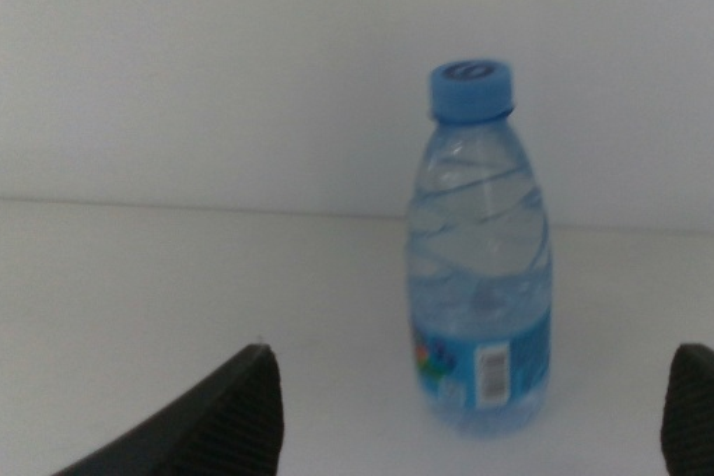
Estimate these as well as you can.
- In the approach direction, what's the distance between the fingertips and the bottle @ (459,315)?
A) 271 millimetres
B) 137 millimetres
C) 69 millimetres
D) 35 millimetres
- B
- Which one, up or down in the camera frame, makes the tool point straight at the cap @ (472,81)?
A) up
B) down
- A
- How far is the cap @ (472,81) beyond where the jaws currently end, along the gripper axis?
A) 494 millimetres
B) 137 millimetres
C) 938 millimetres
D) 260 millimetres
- B
